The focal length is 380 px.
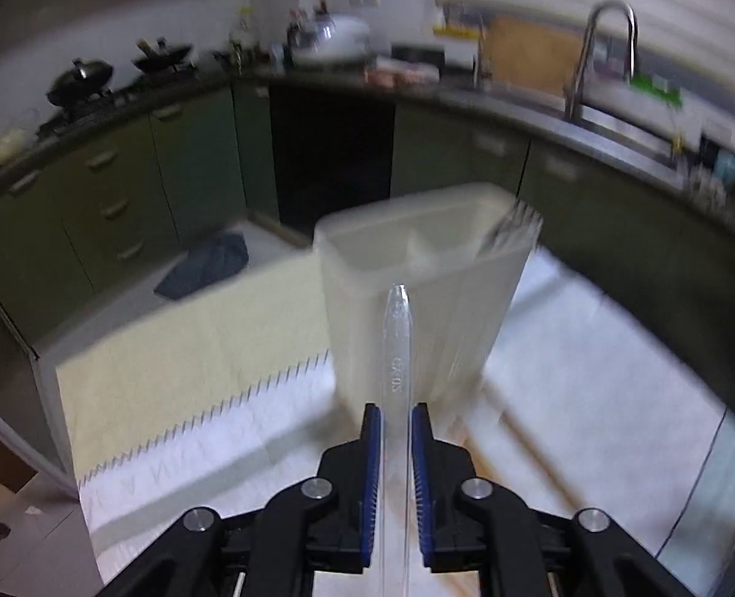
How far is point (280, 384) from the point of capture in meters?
0.33

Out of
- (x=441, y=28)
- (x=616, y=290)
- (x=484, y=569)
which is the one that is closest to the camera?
(x=484, y=569)

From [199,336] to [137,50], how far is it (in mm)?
1906

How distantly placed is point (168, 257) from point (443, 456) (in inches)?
72.00

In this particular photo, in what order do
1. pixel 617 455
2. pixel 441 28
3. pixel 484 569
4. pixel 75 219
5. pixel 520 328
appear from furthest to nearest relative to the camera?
pixel 441 28
pixel 75 219
pixel 520 328
pixel 617 455
pixel 484 569

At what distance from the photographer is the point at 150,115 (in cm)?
119.3

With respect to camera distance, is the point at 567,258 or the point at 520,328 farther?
the point at 567,258

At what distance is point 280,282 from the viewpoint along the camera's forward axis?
435mm

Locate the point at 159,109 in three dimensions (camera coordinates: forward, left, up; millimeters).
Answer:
(1214, 842, 766)

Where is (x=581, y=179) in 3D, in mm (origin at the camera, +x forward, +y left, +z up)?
(736, -483, 283)

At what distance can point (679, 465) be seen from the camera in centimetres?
24.7

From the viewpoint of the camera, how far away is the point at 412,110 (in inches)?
37.56

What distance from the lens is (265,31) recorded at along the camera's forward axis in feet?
5.56

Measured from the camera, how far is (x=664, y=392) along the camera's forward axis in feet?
1.02

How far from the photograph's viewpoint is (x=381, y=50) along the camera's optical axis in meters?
1.41

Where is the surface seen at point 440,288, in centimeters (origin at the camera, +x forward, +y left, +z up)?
(21.2, -4.1, 0.6)

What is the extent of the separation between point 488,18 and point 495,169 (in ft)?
2.76

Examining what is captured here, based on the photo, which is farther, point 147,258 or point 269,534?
point 147,258

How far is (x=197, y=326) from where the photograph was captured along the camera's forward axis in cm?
38.3

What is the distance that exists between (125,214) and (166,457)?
1.45 meters

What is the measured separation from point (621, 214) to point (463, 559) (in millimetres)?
885

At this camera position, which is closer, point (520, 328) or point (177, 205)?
point (520, 328)

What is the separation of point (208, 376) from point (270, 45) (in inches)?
81.57
